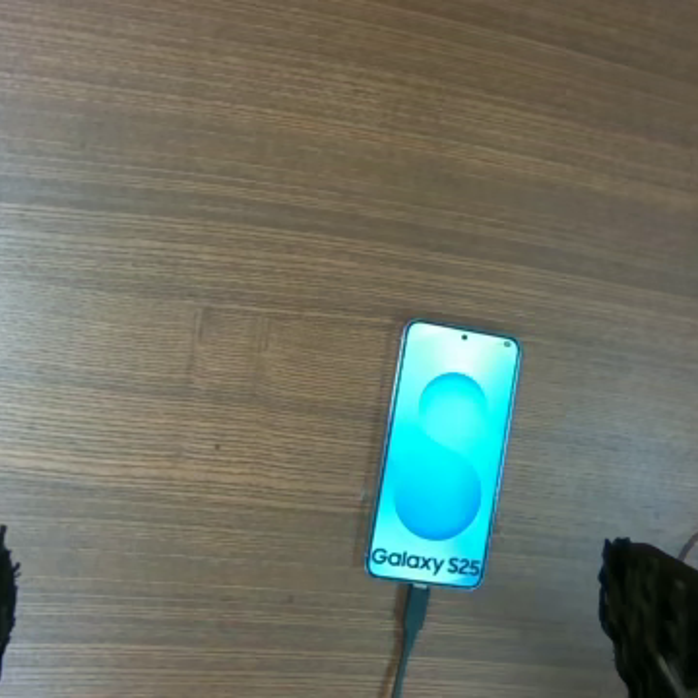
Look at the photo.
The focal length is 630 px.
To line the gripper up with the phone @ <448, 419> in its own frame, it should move 7.3 cm to the right and 11.9 cm down.
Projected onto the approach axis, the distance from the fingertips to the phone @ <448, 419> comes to 23.1 cm.
